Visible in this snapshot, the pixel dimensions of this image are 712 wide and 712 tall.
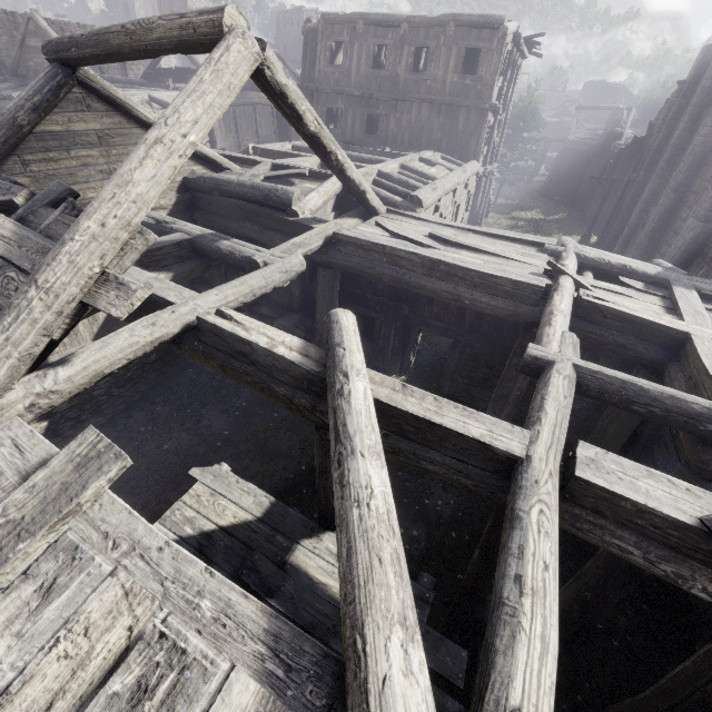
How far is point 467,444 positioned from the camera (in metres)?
3.55

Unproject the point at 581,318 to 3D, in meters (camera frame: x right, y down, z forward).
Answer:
(3.95, -0.65, 6.23)

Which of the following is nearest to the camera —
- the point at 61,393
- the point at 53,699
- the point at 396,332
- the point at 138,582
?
the point at 53,699

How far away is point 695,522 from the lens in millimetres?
2891

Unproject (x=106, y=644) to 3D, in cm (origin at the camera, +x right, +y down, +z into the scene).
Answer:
(-144, 166, 205)

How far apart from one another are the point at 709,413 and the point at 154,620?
5.50 m

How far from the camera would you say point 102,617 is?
7.00 ft

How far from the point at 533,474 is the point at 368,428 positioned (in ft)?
4.97

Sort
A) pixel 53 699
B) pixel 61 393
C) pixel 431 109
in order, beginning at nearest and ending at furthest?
pixel 53 699, pixel 61 393, pixel 431 109

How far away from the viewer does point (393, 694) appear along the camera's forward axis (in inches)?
64.8

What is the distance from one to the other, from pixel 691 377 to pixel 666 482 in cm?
271

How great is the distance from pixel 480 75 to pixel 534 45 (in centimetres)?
453

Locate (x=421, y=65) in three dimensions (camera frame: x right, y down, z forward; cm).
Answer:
(338, -1512, 1850)

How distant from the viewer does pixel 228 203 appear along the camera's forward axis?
8.76 metres

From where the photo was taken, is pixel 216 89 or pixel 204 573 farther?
pixel 216 89

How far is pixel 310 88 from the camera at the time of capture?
750 inches

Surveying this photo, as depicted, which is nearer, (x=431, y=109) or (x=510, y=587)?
(x=510, y=587)

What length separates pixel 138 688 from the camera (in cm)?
185

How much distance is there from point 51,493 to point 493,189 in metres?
30.4

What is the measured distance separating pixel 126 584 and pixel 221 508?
3.77 metres

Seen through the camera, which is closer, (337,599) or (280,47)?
(337,599)

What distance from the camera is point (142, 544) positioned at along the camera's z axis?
8.18 ft

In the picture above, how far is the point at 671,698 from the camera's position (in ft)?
13.4
